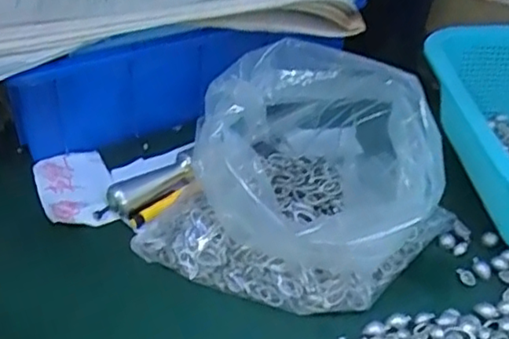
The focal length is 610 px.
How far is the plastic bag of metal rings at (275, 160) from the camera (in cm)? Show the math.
Edges: (381, 64), (259, 303)
Real size ≈ 16.1 cm
Size in pixels = √((381 - 259)² + (303 - 64)²) = 268 px
Depth = focal length · real size / size in pixels = 610 · 16.1 / 268 = 36.6 cm
